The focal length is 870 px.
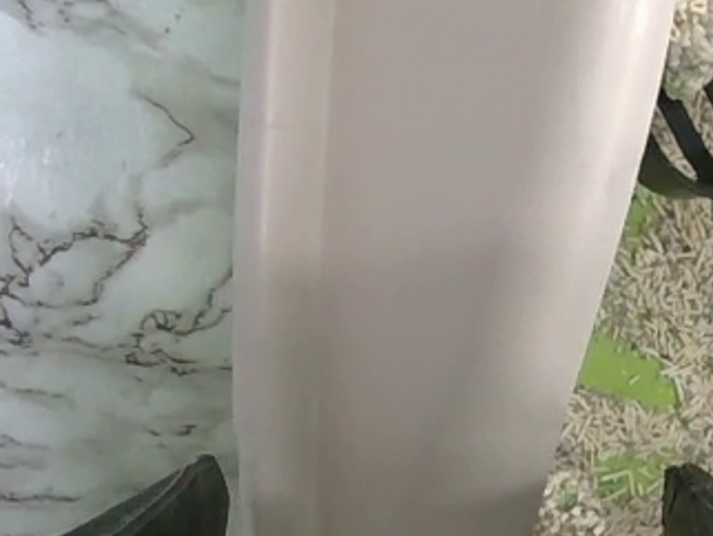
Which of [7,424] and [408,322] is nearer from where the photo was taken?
[408,322]

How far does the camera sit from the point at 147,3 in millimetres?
230

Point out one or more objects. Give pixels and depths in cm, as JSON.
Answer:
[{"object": "litter box", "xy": [450, 277], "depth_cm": 12.6}]

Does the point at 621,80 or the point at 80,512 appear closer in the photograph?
the point at 621,80

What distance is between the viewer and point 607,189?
11.4 cm

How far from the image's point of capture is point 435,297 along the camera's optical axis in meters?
0.128

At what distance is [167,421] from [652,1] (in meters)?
0.166

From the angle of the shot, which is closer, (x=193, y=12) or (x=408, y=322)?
(x=408, y=322)

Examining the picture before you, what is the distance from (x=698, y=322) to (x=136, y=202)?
186 millimetres

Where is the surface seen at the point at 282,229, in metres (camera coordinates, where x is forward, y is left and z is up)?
(0.145, 0.012, 0.006)

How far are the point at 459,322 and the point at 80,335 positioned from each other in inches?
5.06

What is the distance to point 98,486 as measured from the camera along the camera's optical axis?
224 mm

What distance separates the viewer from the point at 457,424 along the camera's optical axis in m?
0.125

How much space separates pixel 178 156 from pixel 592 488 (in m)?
0.161

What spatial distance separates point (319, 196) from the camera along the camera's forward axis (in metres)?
0.145

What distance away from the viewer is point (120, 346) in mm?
227

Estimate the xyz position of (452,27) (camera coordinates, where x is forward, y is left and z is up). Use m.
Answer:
(0.129, -0.014, 0.034)

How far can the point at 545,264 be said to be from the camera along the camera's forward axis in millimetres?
117
